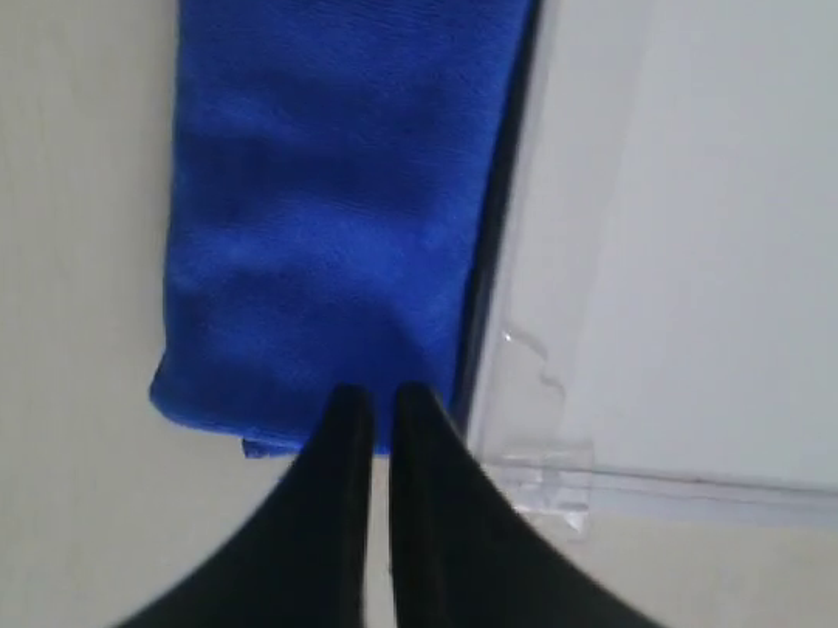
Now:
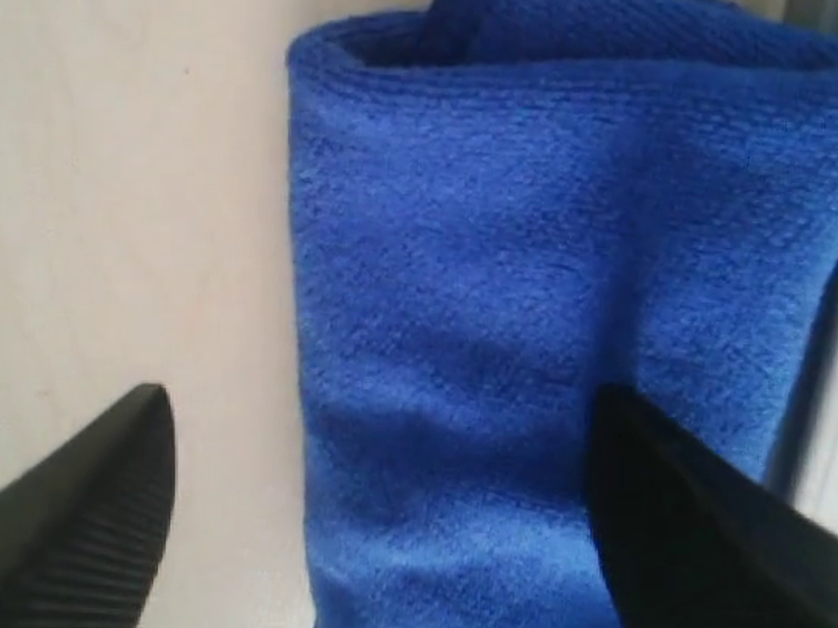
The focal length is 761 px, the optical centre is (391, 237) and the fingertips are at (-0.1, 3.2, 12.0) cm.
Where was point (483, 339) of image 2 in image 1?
[307, 74]
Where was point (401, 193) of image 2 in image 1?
out of view
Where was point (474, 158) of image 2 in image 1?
out of view
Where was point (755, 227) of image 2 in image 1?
out of view
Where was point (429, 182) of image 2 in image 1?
out of view
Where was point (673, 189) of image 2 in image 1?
out of view
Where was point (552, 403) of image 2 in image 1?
[351, 126]
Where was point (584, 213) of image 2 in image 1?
out of view
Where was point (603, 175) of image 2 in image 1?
out of view
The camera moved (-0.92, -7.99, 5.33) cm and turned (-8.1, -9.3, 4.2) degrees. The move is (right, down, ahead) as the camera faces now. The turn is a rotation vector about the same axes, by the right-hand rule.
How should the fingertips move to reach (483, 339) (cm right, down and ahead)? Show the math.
Same point in image 1: (307, 74)
Lens distortion: small
Without the rotation = (307, 74) rotated by (8.1, 9.3, -4.2) degrees = (414, -39)
Disparity in y = -39 − 339 = -378 px
Pixels from centre = -39 − 237 = -276 px
Depth = (focal length × move down − pixels from centre × move ahead) / disparity = (761 × (-7.99) − (-276) × 5.33) / (-378) = (-6080.39 − (-1471.08)) / (-378) = -4609.31 / (-378) = 12.2 cm
Right of the camera = (x − centre x) × depth / focal length = (483 − 391) × 12.2 / 761 = 1.5 cm
Down from the camera = (y − centre y) × depth / focal length = (339 − 237) × 12.2 / 761 = 1.6 cm
Offset = (right, down, depth) − fingertips = (1.5, 1.6, 12.2) − (-0.1, 3.2, 12.0) = (1.6, -1.6, 0.2) cm
If I closed now, would that point be between the fingertips? maybe
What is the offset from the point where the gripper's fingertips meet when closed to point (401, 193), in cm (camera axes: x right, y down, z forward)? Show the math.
Same point in image 1: out of view, so can't triangulate
Estimated depth ≈ 11.2 cm
Right of the camera = (x − centre x) × depth / focal length = (401 − 391) × 11.2 / 761 = 0.1 cm
Down from the camera = (y − centre y) × depth / focal length = (193 − 237) × 11.2 / 761 = -0.6 cm
Offset = (right, down, depth) − fingertips = (0.1, -0.6, 11.2) − (-0.1, 3.2, 12.0) = (0.2, -3.8, -0.8) cm
If I closed now, would that point be between the fingertips? no
